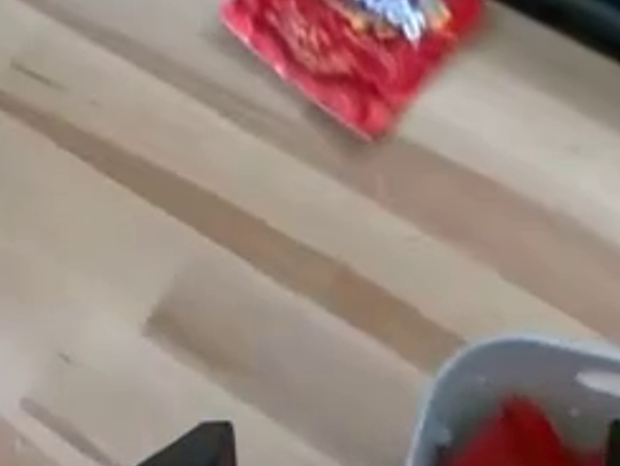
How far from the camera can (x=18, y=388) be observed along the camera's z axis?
0.30m

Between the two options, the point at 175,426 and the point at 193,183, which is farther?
the point at 193,183

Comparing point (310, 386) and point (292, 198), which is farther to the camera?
point (292, 198)

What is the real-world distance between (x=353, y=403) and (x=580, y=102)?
14.3cm

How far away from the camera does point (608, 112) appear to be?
0.31 meters

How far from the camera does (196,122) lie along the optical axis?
1.085 feet

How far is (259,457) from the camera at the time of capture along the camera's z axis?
28.5 cm

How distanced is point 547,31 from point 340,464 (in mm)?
185

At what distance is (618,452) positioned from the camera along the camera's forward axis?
9.7cm

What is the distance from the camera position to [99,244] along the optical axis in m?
0.32

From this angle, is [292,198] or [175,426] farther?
[292,198]

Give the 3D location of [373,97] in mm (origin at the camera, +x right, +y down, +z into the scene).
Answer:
(25, -51, 319)

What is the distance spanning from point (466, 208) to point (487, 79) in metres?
0.05

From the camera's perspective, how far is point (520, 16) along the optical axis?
328mm

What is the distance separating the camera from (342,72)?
0.32 meters

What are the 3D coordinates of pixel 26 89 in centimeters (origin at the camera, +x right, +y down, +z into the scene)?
(-11.4, -5.7, 34.5)

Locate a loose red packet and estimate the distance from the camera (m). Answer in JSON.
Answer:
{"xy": [353, 16], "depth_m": 0.327}

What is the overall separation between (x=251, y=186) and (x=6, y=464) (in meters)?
0.14
